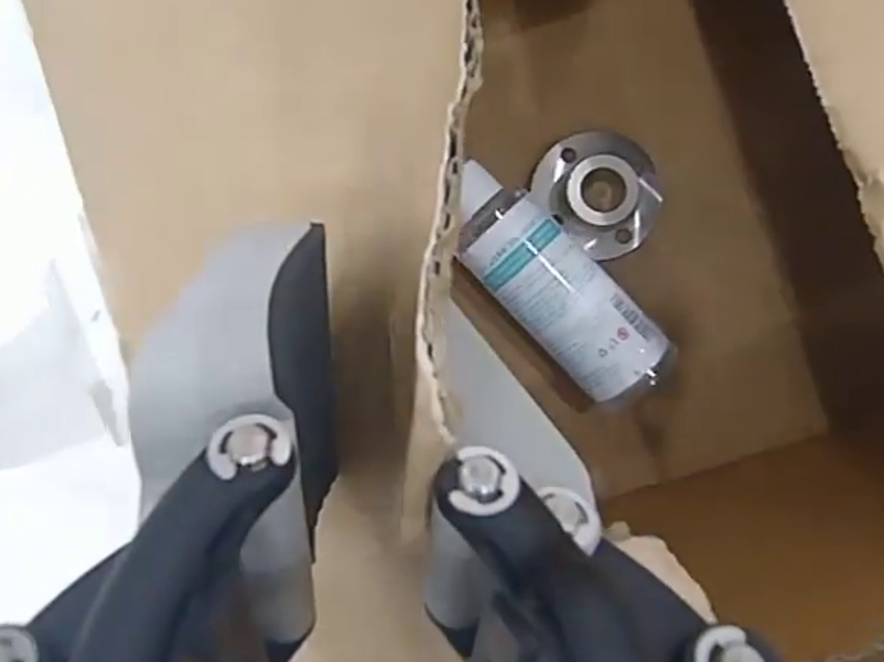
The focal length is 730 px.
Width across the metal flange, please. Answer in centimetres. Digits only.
5.2

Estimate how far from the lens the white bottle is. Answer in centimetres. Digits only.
28.4

